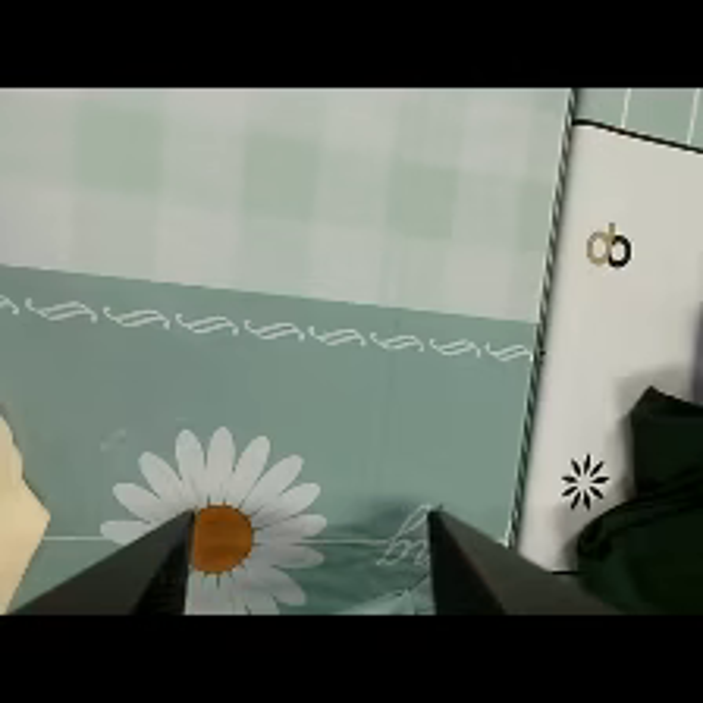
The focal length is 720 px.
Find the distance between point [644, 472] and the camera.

about 0.438 metres

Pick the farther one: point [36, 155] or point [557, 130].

point [557, 130]

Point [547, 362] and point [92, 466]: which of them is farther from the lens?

point [547, 362]

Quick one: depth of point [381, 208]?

about 0.394 metres

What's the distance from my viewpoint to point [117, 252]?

about 0.357 metres

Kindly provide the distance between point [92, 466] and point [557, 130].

about 0.322 metres

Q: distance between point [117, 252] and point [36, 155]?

about 0.057 metres

